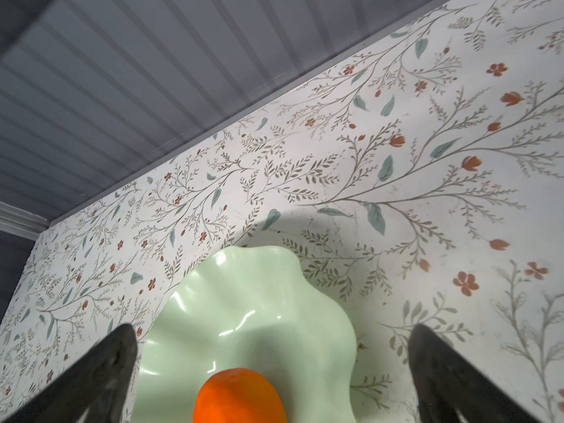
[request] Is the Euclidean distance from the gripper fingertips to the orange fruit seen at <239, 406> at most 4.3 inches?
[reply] nope
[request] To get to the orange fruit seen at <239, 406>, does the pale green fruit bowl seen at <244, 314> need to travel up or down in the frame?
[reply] down
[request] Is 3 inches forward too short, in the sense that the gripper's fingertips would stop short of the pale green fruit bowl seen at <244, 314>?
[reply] yep
